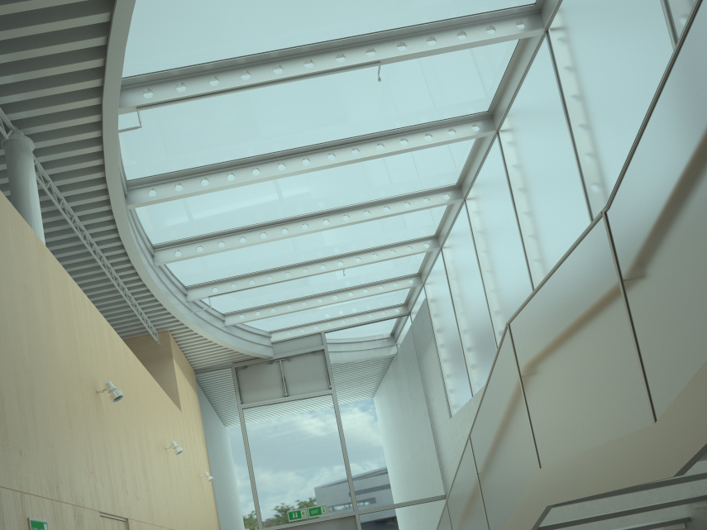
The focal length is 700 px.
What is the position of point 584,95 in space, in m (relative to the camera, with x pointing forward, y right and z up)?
(6.97, 2.08, 1.45)

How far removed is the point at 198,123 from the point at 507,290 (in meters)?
4.23

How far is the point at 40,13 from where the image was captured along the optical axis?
5.53 m

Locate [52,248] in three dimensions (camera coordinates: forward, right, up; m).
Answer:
(8.39, -3.41, 0.16)

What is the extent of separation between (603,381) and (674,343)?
673 millimetres

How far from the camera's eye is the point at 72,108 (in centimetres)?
637

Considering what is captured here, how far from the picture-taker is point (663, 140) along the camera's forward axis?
2.90m

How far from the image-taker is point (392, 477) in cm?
1408

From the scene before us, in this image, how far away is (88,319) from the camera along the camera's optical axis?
656cm

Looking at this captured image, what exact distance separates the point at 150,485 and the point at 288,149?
13.7ft

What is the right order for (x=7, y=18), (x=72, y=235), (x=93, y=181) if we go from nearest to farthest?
1. (x=7, y=18)
2. (x=93, y=181)
3. (x=72, y=235)

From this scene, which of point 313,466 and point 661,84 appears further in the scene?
point 313,466

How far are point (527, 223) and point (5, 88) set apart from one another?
536 cm

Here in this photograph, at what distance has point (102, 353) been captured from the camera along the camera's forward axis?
679 centimetres

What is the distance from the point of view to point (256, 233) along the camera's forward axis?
1039 cm

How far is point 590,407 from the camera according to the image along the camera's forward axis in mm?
3621

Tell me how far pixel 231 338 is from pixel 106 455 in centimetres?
752

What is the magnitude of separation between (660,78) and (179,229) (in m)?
6.24

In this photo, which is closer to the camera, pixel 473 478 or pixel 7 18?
pixel 7 18

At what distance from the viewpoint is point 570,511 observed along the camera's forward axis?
772 cm

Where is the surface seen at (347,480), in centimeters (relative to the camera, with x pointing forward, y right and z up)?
(1399, -13, -435)

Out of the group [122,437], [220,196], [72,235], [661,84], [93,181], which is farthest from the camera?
[220,196]

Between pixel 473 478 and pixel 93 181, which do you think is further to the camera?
pixel 93 181
